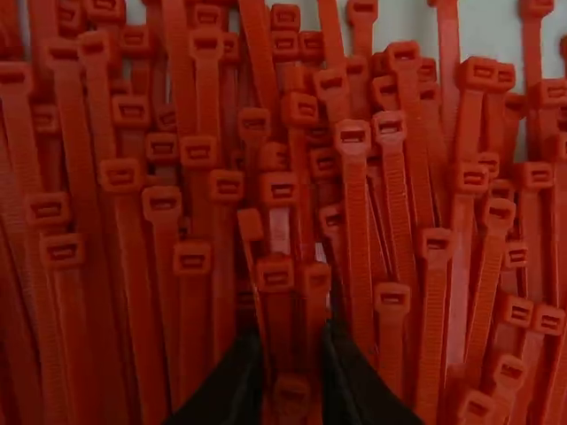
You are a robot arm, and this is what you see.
1. Which one is closer up, point (508, 31) or point (89, 114)? Tell me briefly.
Of point (508, 31) and point (89, 114), the camera is closer to point (89, 114).
2. How far back from the lens is point (427, 67)? No need to be exact. Tell me briefly.
Relative to the camera, point (427, 67) sits at a depth of 4 inches.
3. depth of point (508, 18) relative to point (234, 167), how much more
No need to be exact. Tell me briefly.
The depth of point (508, 18) exceeds that of point (234, 167) by 1 inch.
4. What is the depth value of point (243, 157)? No need to be exact. Tell me briefly.
In camera coordinates, point (243, 157) has a depth of 4 inches.
5. What's the camera depth reading for point (500, 199)? No need to be exact. Tell me briefly.
In this image, the depth of point (500, 199) is roughly 4 inches.
6. How far apart, point to point, are point (89, 114) and point (500, 199)? No need to be exact. Tell me briefly.
In the real scene, point (89, 114) and point (500, 199) are separated by 5 inches, point to point.
